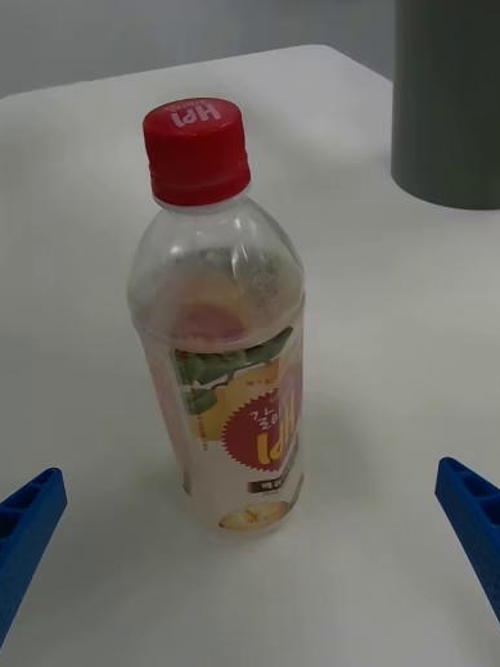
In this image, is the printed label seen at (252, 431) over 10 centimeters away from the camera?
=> yes
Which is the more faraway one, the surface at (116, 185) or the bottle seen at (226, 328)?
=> surface at (116, 185)
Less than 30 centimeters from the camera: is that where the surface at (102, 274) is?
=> no
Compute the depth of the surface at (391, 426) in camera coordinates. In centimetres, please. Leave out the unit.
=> 31.7
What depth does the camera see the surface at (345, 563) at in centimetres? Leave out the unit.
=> 25.5
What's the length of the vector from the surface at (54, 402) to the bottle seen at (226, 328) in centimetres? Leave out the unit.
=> 21.7
